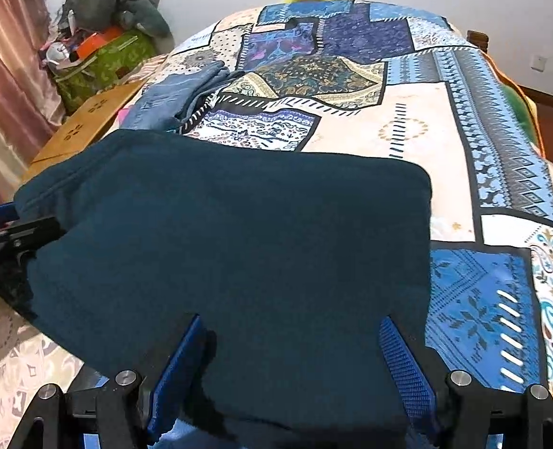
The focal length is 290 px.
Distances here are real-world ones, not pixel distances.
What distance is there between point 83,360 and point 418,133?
327 millimetres

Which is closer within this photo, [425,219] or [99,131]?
[425,219]

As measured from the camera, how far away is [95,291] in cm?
14.0

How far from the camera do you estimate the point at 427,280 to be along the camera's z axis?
0.436ft

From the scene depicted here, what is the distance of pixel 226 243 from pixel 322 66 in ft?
1.277

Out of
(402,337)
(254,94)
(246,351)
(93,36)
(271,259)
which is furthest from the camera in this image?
(93,36)

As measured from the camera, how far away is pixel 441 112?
285 millimetres

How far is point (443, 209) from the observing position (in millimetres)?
191

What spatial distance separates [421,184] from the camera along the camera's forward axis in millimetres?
174

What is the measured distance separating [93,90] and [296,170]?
5.931ft

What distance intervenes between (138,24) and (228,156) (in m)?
1.761

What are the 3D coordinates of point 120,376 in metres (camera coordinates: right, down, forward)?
(-0.046, 0.043, 0.068)

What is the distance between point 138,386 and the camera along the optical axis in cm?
6.6

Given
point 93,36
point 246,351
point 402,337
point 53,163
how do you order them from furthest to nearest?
1. point 93,36
2. point 53,163
3. point 246,351
4. point 402,337

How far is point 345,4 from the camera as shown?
62.1cm

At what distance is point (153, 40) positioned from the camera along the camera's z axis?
4.896ft

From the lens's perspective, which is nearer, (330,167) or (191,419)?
(191,419)

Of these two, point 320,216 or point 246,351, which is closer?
point 246,351

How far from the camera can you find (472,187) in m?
0.192

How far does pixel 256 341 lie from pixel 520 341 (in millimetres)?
141

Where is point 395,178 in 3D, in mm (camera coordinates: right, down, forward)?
(77, -31, 179)

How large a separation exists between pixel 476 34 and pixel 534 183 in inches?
31.93

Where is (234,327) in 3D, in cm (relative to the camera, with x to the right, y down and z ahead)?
(-1.9, 4.6, 12.6)
